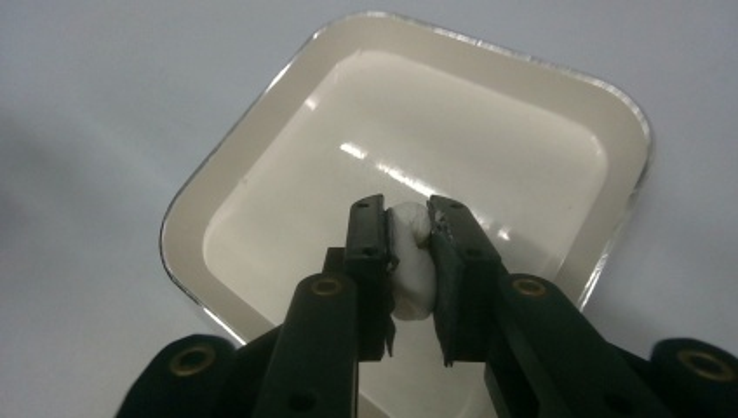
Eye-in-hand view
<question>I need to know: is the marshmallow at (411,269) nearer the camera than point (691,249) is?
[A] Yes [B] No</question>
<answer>[A] Yes</answer>
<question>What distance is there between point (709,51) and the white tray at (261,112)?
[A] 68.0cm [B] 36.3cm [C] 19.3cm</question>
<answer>[C] 19.3cm</answer>
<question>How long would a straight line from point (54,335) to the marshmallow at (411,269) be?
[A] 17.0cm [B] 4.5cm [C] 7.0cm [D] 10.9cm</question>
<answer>[A] 17.0cm</answer>
